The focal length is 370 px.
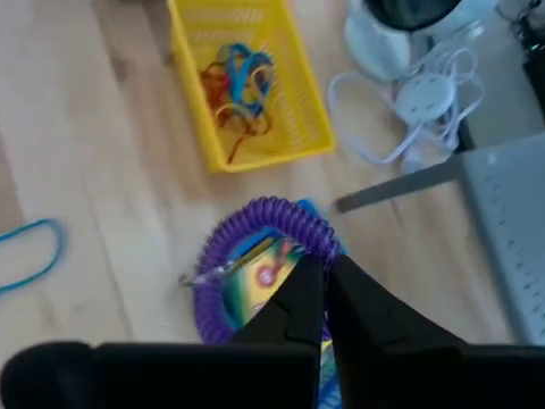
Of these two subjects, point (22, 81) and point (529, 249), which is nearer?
point (529, 249)

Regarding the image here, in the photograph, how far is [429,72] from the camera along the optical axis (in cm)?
45.0

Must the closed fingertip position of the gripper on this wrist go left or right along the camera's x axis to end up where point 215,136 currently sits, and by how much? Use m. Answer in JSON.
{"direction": "left", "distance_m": 0.058}

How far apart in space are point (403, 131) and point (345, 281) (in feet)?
1.386

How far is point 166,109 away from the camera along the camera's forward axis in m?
0.331

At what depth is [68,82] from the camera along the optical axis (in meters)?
0.300

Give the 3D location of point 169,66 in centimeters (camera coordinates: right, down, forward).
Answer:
(-9.4, -12.6, 34.2)

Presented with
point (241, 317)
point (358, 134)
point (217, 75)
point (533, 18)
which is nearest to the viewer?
point (241, 317)

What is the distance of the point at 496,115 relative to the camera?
2108mm

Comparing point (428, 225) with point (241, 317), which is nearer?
point (241, 317)

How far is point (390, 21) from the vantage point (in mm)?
353

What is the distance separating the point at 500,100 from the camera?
216.7cm

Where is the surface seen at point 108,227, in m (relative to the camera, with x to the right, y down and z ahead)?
(-0.125, 0.018, 0.288)

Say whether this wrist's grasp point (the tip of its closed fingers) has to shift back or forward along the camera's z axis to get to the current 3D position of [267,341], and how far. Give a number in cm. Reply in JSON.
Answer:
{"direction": "back", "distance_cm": 5.0}

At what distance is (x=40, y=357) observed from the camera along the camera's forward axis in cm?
3.6

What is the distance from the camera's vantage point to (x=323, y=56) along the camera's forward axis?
0.432 meters

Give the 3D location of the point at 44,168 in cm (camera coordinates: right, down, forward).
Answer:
(-16.8, -2.6, 27.8)

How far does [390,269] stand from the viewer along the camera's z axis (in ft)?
1.311

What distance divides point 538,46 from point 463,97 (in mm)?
2631

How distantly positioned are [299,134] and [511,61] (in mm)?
2677

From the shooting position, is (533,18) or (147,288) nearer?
(147,288)

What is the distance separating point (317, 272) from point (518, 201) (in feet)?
0.830

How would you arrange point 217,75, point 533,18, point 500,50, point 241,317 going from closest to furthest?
point 241,317 < point 217,75 < point 500,50 < point 533,18

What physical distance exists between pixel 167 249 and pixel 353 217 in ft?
0.645

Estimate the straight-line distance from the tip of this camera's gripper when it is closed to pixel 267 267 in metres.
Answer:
0.194

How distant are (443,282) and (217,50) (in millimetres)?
360

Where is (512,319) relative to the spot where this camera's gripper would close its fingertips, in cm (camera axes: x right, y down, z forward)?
(15.2, 6.1, 13.9)
